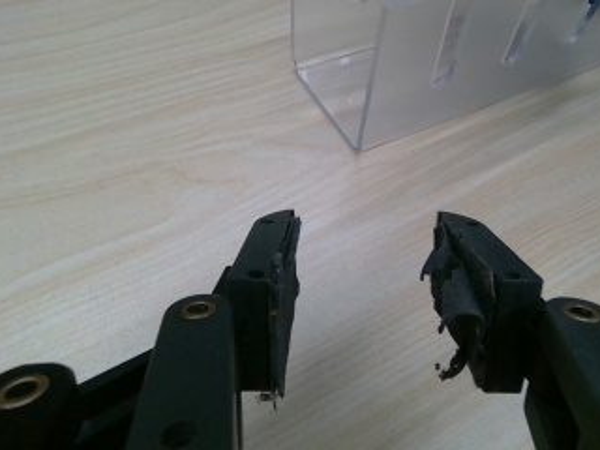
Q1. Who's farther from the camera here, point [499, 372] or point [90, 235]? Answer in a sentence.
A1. Point [90, 235] is more distant.

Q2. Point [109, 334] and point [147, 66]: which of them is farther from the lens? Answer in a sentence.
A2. The farther one is point [147, 66].

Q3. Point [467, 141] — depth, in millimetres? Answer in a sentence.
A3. The camera is 189 mm from point [467, 141].

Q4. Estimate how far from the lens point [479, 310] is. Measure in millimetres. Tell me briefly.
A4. Around 76 mm.

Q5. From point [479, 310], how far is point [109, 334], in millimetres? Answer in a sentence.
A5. I'd say 118 mm.

